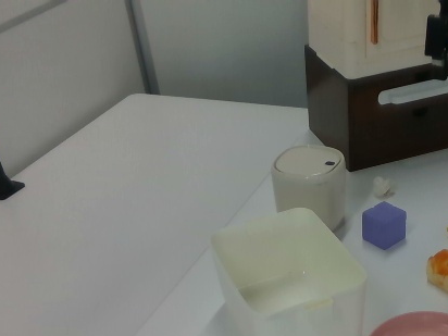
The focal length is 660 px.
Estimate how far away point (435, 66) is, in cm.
103.1
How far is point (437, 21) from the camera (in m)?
0.974
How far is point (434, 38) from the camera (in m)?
0.988
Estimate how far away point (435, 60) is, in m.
1.024
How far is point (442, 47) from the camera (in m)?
0.994
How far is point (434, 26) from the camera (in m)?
0.980
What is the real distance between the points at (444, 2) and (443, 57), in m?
0.078
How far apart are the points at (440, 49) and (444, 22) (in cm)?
4.0
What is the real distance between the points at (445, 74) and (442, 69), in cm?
1.1
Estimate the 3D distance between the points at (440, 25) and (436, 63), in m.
0.069
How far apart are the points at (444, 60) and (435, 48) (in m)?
0.023
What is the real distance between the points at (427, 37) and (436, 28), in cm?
1.9
